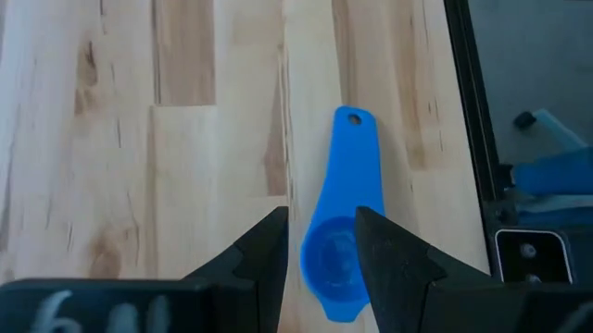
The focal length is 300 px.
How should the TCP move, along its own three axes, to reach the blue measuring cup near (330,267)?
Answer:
0.009 m right, 0.064 m down, 0.055 m forward
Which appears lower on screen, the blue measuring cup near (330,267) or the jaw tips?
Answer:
the blue measuring cup near (330,267)
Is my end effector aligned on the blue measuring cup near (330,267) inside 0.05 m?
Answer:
no
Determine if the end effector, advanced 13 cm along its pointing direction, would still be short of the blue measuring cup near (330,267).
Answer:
no
